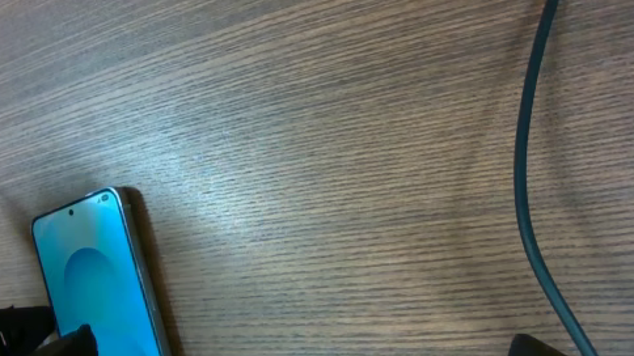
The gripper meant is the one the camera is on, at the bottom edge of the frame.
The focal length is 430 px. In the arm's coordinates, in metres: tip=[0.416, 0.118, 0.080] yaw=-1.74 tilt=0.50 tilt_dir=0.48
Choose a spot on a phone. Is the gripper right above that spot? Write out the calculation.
Phone: at (97, 279)
Where the gripper would land: (369, 273)
Error right in the picture: about -0.139 m
Error up in the picture: about -0.013 m
Picture right, in the arm's axes = (cos(yaw), sin(yaw)) = (cos(-1.74), sin(-1.74)) = (-0.168, -0.986)
Picture up, in the arm's axes = (-sin(yaw), cos(yaw)) = (0.986, -0.168)
Move = error right * picture right + error up * picture up = -0.139 * (-0.168, -0.986) + (-0.013) * (0.986, -0.168) = (0.011, 0.139) m
Goal = tip + move = (0.416, 0.118) + (0.011, 0.139) = (0.427, 0.257) m
Length of the move = sqrt(0.011^2 + 0.139^2) = 0.139 m
Lined up (within 0.02 m)? 0.139 >= 0.02, so no
